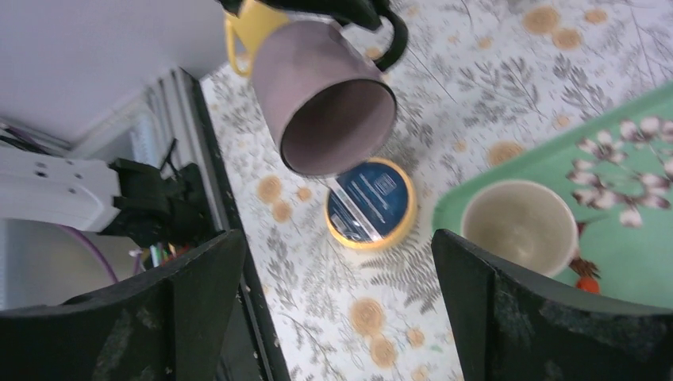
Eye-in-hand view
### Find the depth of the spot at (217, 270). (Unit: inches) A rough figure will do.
5

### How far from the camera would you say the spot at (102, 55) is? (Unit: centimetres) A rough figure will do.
57

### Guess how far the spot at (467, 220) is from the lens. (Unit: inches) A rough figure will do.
11

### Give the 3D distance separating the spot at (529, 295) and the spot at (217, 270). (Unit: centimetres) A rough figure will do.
9

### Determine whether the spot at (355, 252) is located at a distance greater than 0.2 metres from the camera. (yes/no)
Yes.

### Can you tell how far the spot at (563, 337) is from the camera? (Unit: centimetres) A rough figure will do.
6

